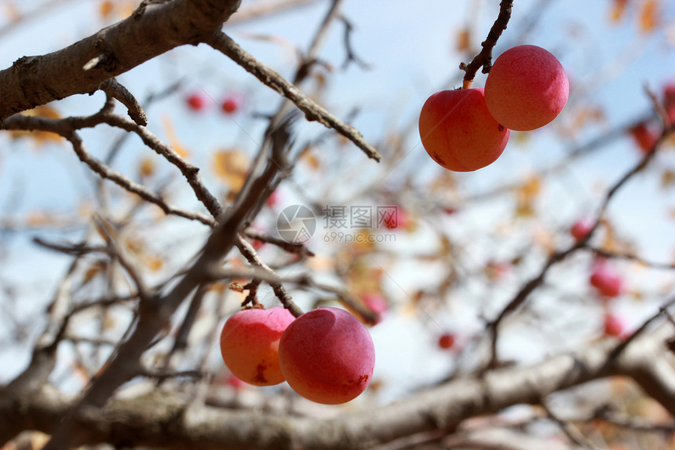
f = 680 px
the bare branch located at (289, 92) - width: 0.5 cm
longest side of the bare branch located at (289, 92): 7.8 cm
